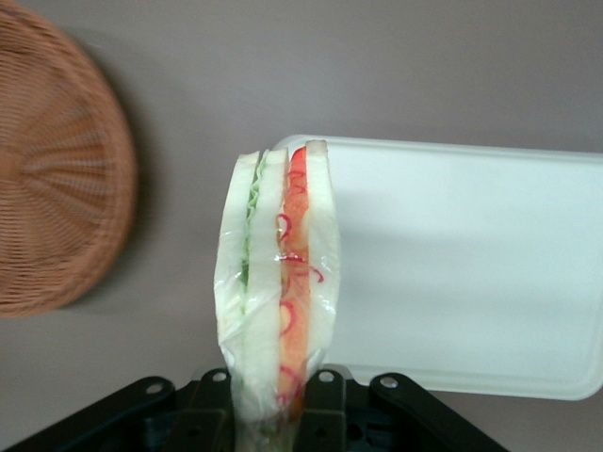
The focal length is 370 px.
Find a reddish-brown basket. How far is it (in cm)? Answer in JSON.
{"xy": [68, 165], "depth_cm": 36.7}
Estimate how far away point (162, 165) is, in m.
0.379
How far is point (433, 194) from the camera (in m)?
0.375
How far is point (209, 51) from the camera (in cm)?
35.7
